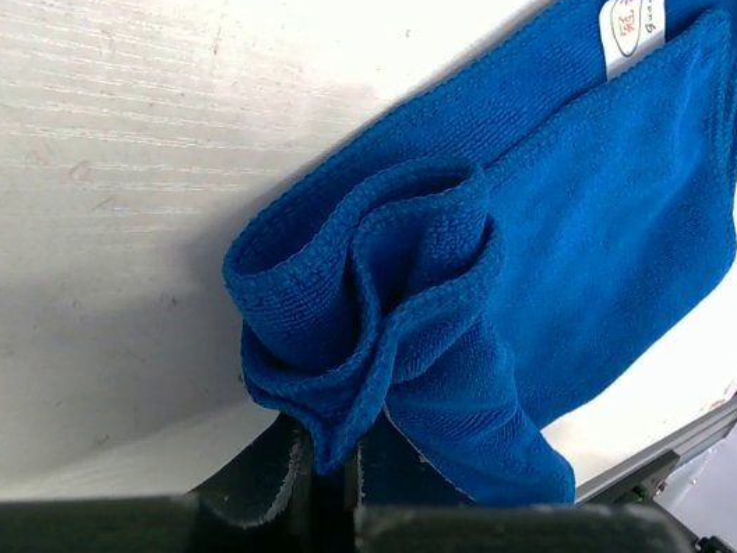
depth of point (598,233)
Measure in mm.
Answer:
Looking through the camera, point (598,233) is about 188 millimeters away.
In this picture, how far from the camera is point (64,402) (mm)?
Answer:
In this image, the depth of point (64,402) is roughly 119 millimeters.
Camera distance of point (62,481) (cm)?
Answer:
The camera is separated from point (62,481) by 12.9 centimeters.
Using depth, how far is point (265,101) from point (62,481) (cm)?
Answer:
From point (265,101) to point (62,481) it is 10.1 centimeters.
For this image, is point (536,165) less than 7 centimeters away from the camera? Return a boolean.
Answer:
false
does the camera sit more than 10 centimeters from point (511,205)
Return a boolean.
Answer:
true
